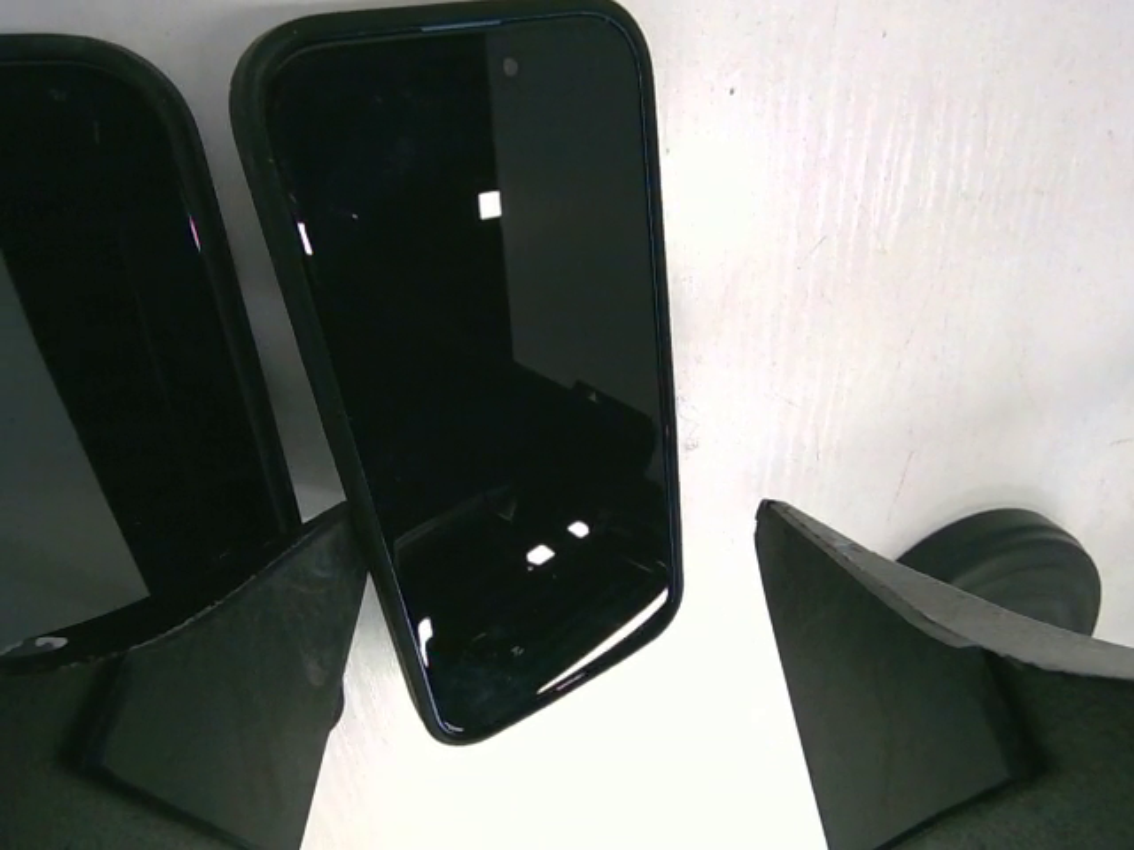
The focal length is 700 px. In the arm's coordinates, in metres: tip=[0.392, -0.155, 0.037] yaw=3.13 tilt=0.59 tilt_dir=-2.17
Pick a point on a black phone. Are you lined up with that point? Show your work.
Black phone: at (479, 337)
Spot straight below the gripper: (549, 497)
Error right in the picture ≈ -0.014 m
Error up in the picture ≈ 0.038 m
Picture right, in the arm's axes = (cos(yaw), sin(yaw)) = (cos(3.13), sin(3.13)) = (-1.000, 0.012)
Picture up, in the arm's axes = (-sin(yaw), cos(yaw)) = (-0.012, -1.000)
Move = error right × picture right + error up × picture up = -0.014 × (-1.000, 0.012) + 0.038 × (-0.012, -1.000) = (0.014, -0.038) m
Target = tip + move = (0.392, -0.155) + (0.014, -0.038) = (0.406, -0.193) m
Length of the move = √(0.014² + (-0.038)²) = 0.040 m
Lined up (within 0.02 m)? 0.040 ≥ 0.02, so no
